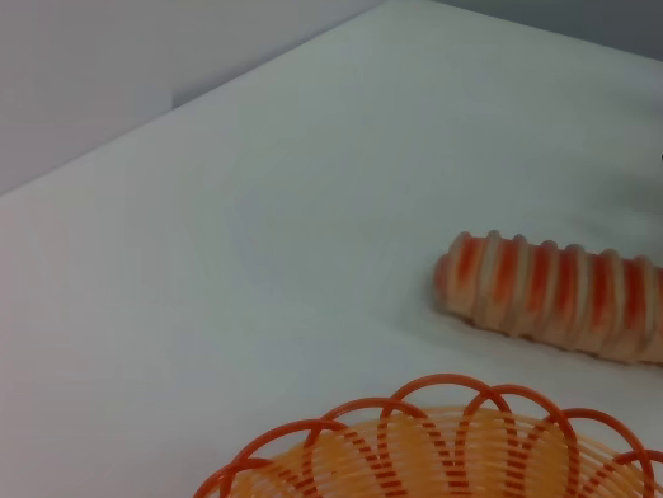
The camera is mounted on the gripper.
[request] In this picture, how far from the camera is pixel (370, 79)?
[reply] 64.7 centimeters.
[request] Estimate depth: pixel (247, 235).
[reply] 44.8 centimeters.
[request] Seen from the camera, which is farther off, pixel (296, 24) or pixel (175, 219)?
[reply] Pixel (296, 24).
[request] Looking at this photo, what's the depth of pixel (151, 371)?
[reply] 35.3 centimeters.
